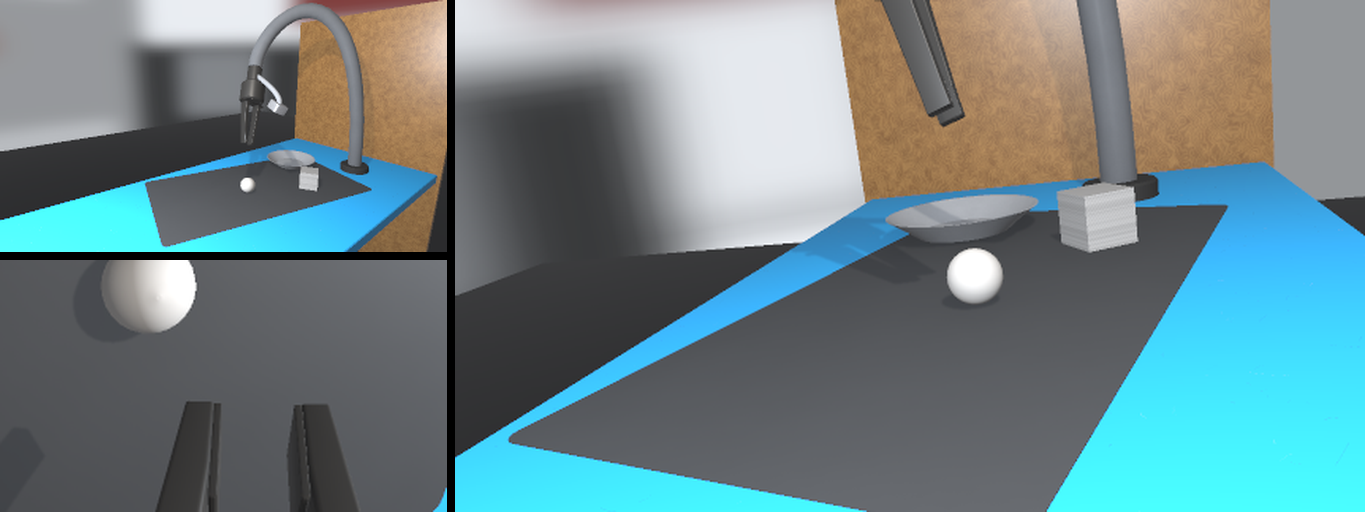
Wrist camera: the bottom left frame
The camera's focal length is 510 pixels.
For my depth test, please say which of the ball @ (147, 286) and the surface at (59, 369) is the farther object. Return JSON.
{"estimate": "surface at (59, 369)"}
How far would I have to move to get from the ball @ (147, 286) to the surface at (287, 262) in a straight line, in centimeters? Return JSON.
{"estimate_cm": 9.5}
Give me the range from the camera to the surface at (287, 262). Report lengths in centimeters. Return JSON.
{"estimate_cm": 26.6}
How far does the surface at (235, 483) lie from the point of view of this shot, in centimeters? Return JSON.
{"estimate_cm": 31.5}
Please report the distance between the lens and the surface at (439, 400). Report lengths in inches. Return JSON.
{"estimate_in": 13.9}
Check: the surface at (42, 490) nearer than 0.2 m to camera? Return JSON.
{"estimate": false}
